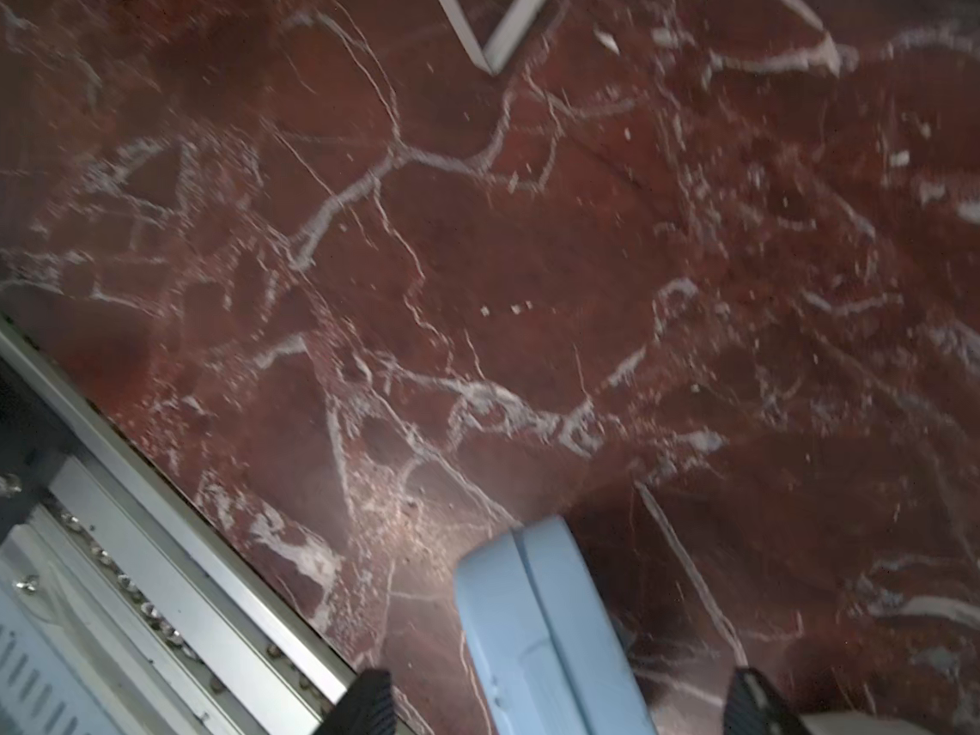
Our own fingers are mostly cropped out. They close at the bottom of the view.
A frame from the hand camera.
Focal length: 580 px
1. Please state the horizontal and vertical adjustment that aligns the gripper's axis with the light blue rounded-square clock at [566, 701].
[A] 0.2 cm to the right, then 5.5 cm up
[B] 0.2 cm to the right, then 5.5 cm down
B
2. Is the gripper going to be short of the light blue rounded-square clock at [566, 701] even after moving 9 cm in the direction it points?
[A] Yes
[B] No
B
